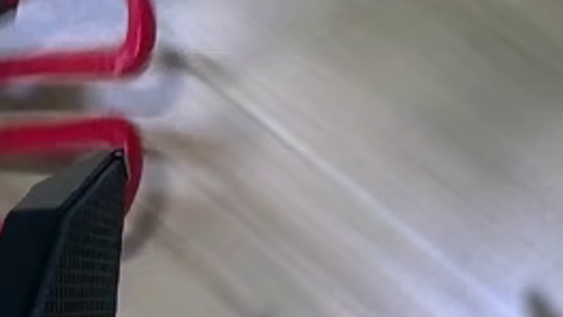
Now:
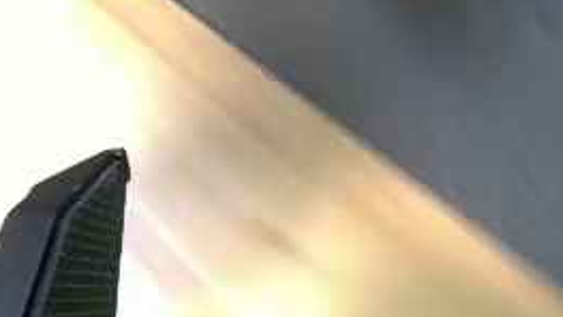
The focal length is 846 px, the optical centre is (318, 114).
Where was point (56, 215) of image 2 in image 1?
on the gripper
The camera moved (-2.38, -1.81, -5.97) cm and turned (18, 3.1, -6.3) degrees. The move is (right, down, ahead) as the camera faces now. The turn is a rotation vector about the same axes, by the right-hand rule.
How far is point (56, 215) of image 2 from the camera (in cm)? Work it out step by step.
Same point in image 1: it moves with the camera, so can't triangulate
Estimated depth ≈ 10.2 cm
